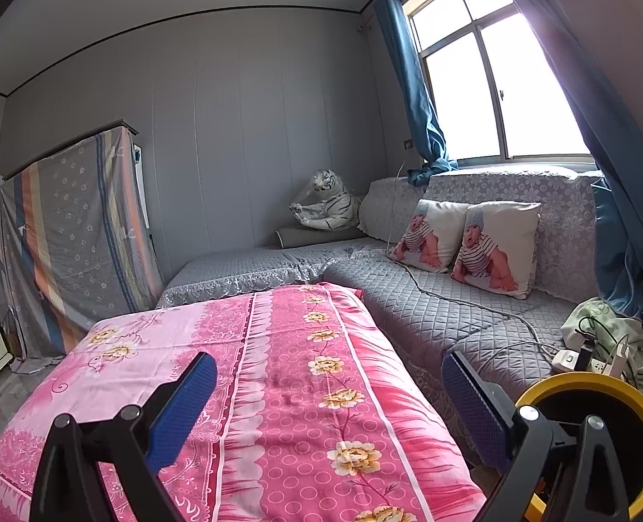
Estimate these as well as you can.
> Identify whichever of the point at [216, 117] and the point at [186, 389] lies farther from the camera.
The point at [216, 117]
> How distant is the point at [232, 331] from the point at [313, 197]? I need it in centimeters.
181.5 cm
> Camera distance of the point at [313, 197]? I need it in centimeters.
222.4 cm
